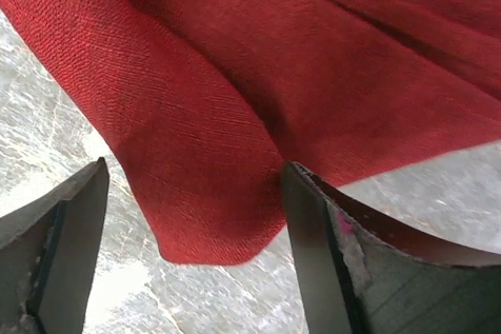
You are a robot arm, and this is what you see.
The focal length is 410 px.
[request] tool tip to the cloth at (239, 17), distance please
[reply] I estimate 2.3 in.
